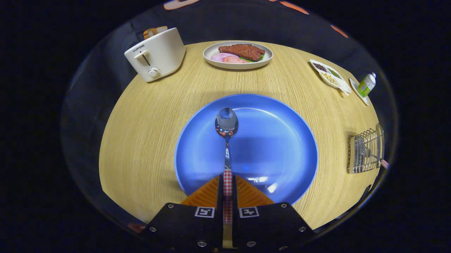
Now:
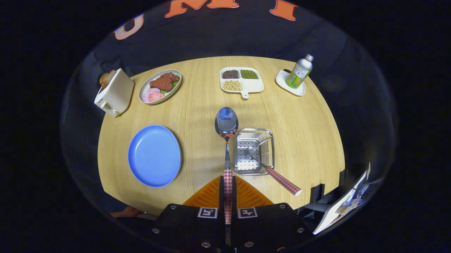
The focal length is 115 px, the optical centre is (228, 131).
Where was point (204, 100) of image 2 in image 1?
[309, 84]
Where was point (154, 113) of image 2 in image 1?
[236, 80]
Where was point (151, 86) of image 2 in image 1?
[223, 51]
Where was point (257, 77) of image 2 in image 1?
[340, 78]
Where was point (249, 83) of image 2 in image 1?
[340, 82]
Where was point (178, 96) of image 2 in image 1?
[271, 70]
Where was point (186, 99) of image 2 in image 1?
[286, 76]
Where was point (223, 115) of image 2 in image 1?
moved
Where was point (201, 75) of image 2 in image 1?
[289, 57]
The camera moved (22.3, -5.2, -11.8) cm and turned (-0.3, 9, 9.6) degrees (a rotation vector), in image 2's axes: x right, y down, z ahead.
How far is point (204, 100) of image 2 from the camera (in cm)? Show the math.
Match in image 1: (309, 84)
Lens distortion: too large to triangulate
Depth ≈ 36.2 cm
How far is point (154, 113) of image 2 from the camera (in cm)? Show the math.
Match in image 1: (236, 80)
Lens distortion: too large to triangulate
Depth ≈ 34.7 cm
